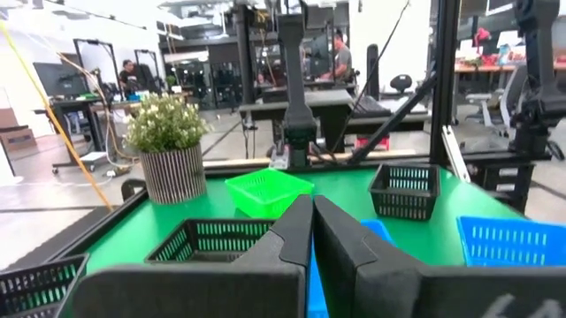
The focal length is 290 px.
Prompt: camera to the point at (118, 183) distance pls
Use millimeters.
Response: 2993 millimeters

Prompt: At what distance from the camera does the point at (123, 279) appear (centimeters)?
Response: 3.5 centimeters

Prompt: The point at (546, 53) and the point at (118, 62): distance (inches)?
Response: 185.0 inches

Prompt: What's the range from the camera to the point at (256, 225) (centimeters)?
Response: 42.1 centimeters

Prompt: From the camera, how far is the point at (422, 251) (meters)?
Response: 0.400 meters

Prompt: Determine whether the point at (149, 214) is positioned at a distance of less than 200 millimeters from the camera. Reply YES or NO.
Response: NO

